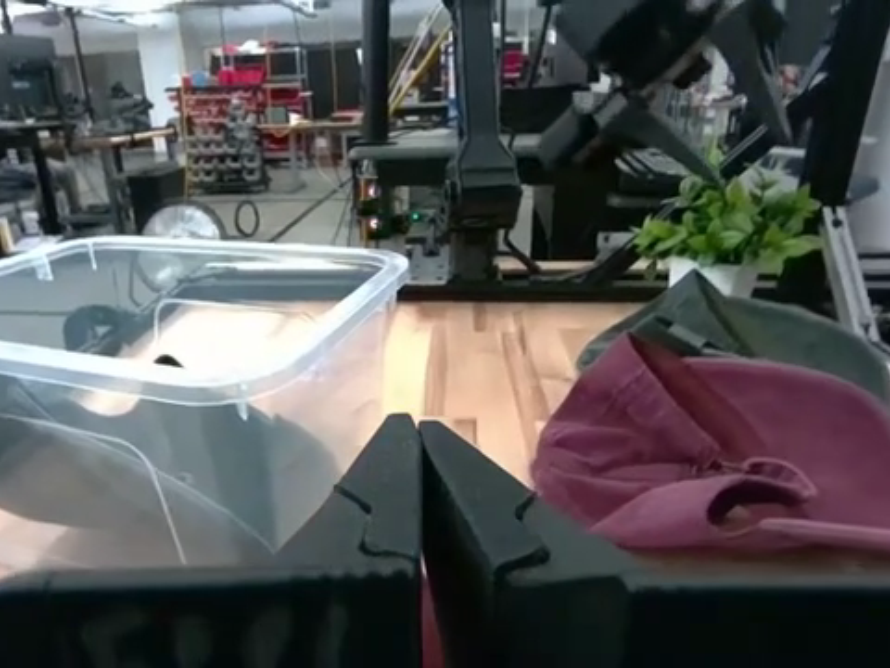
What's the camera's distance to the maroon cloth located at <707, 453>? 354mm
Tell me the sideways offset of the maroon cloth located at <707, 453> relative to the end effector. 190mm to the right
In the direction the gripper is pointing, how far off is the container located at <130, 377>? 109mm
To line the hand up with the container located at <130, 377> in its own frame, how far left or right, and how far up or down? 100mm to the left; 35mm down
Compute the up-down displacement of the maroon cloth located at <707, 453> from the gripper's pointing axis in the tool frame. 129mm down
